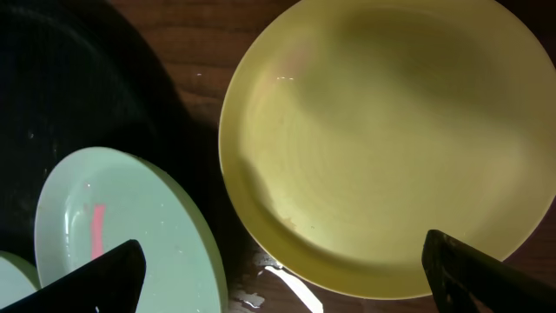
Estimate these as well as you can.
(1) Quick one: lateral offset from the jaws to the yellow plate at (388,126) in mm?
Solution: Right 69 mm
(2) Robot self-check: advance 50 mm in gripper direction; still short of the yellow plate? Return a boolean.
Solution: True
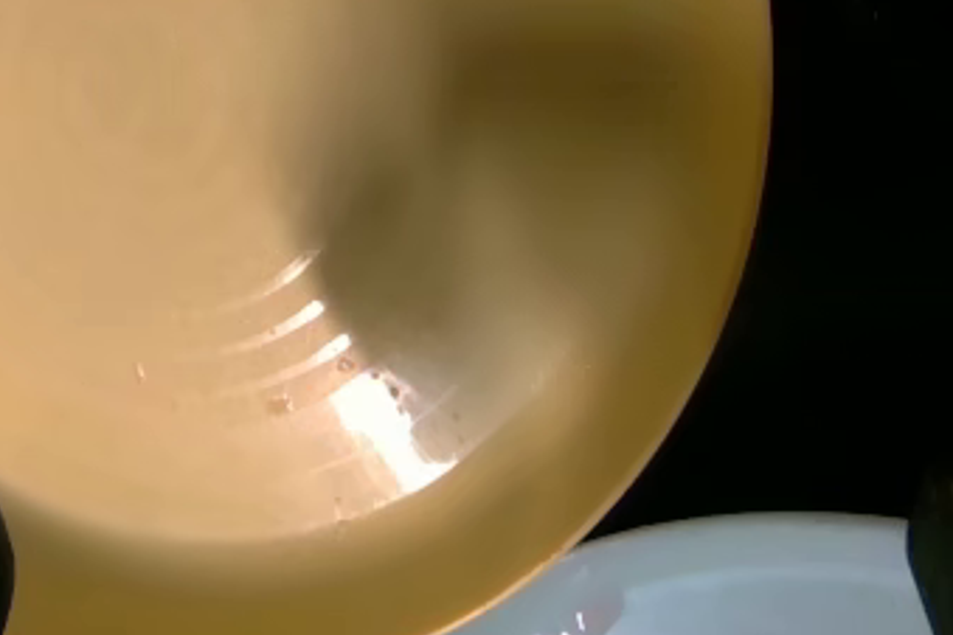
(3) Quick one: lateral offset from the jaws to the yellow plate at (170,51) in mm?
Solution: Left 43 mm
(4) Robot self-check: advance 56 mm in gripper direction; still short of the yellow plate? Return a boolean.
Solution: True
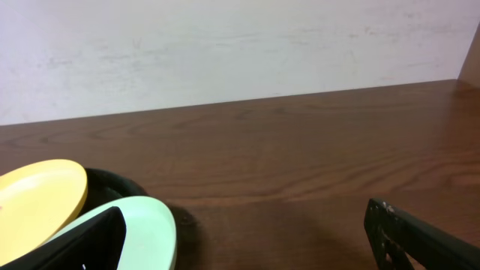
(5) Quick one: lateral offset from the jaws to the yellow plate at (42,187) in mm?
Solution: Left 302 mm
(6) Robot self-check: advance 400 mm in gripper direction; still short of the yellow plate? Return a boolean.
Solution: False
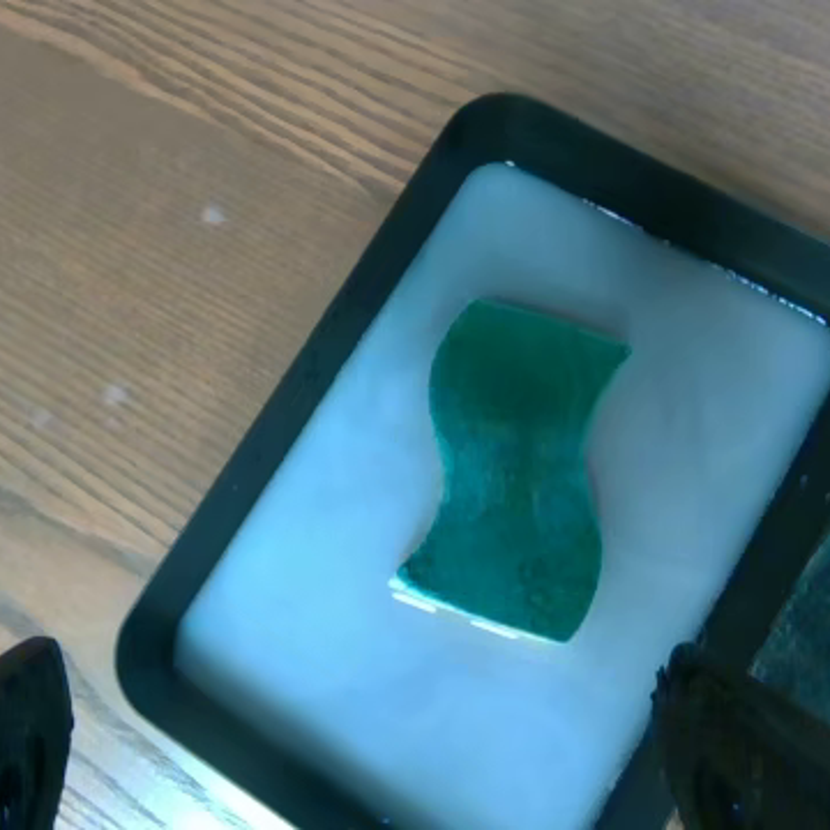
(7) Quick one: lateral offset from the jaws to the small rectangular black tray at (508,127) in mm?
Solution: Right 57 mm
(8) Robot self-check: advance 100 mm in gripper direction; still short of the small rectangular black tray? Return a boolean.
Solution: True
